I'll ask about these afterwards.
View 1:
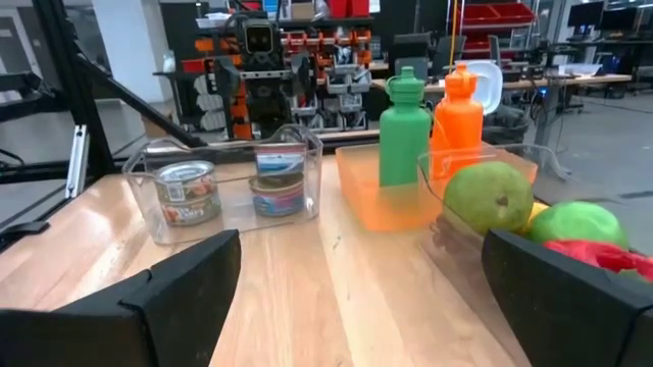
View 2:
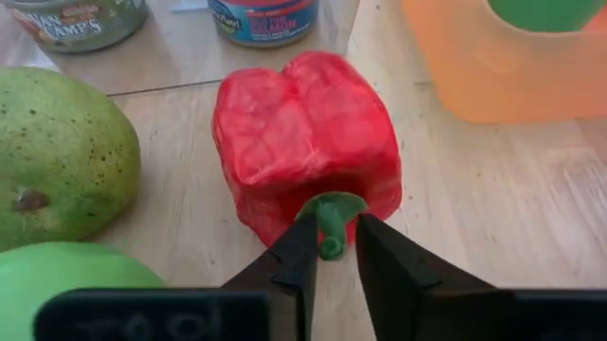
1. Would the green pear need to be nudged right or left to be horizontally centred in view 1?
Left.
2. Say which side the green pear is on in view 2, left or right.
Left.
